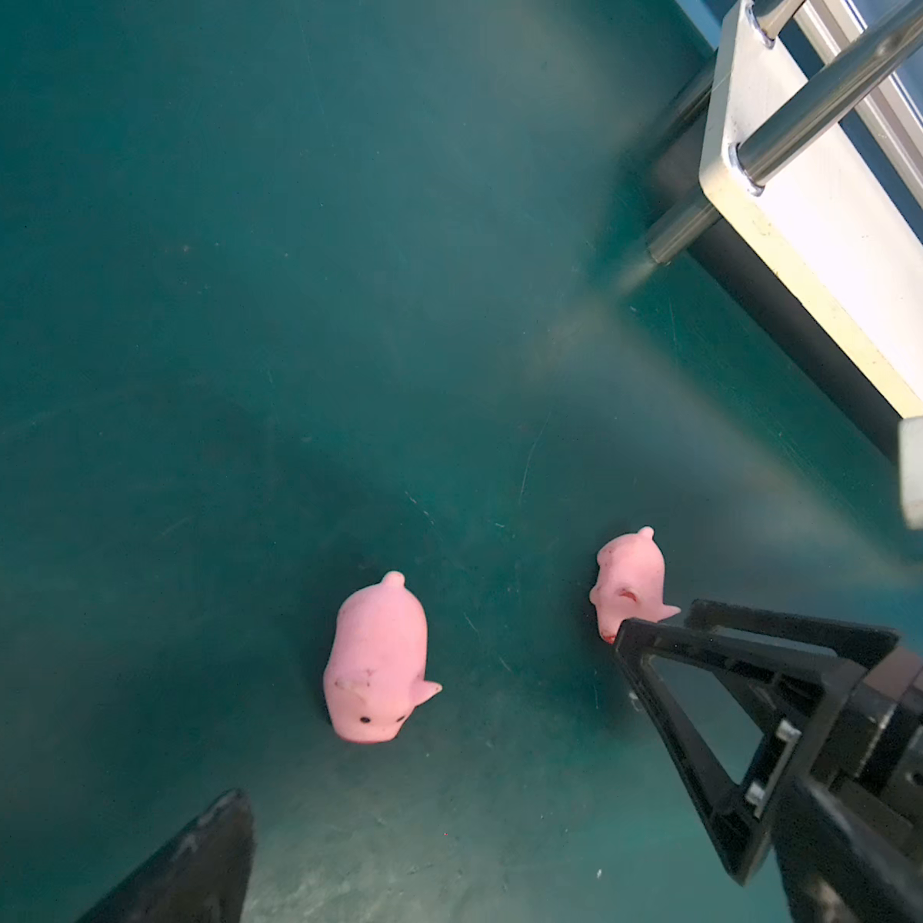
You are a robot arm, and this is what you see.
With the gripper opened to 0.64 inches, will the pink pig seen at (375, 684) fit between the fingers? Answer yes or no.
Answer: no
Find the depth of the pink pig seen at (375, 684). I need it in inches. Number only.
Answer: 6.0
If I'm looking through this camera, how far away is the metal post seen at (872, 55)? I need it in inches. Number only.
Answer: 9.0
